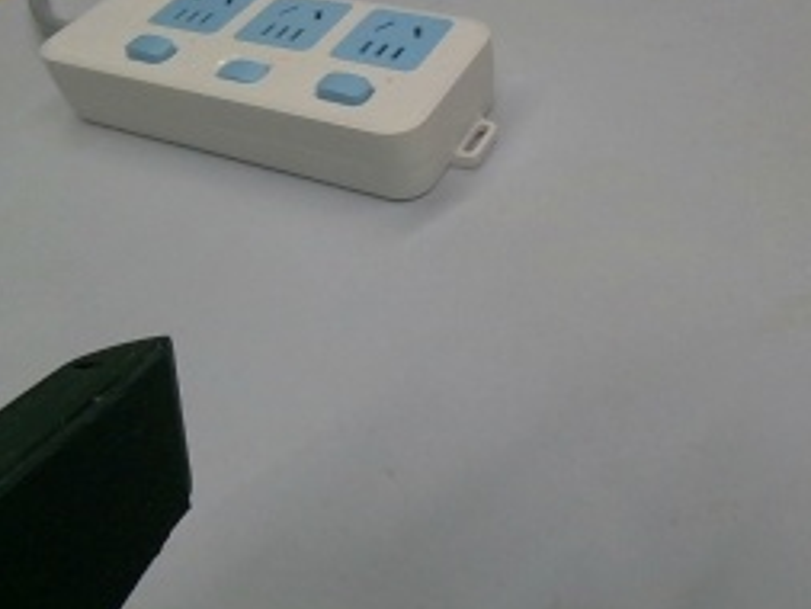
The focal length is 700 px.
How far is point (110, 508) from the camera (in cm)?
7.6
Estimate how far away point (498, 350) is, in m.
0.195
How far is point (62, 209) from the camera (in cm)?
24.8
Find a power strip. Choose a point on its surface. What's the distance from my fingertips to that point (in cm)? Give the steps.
Where the fingertips would meet: at (531, 395), depth: about 11.2 cm
Power strip: at (328, 91), depth: about 22.2 cm
Forward = object depth - fingertip depth = 22.2 - 11.2 = 11.0 cm
Right of the fingertips: about -5.4 cm
Down from the fingertips: about -9.1 cm
Total distance = sqrt(forward^2 + right^2 + down^2) = sqrt(11.0^2 + (-5.4)^2 + (-9.1)^2) = 15.3 cm
